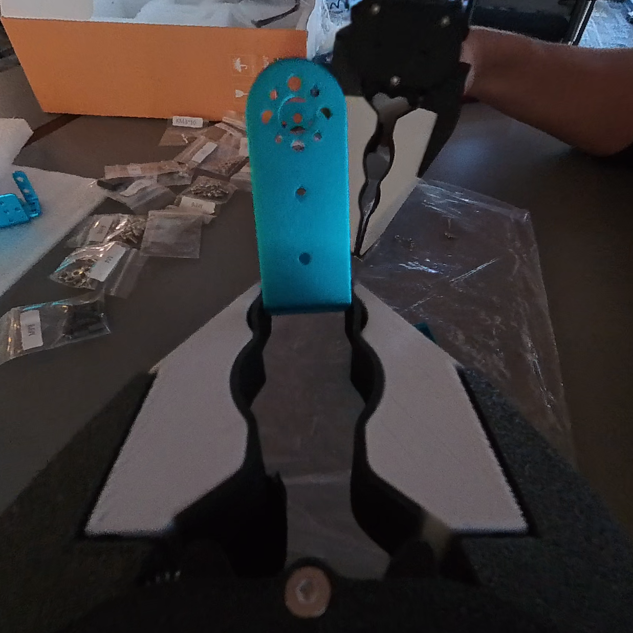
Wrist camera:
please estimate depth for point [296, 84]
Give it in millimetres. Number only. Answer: 102
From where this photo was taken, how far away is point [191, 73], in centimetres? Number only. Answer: 41.2
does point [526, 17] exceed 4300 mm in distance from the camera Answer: No.
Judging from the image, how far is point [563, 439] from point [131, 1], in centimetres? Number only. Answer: 70.7
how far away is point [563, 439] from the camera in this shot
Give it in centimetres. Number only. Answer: 21.2
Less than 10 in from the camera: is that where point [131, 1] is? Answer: No.
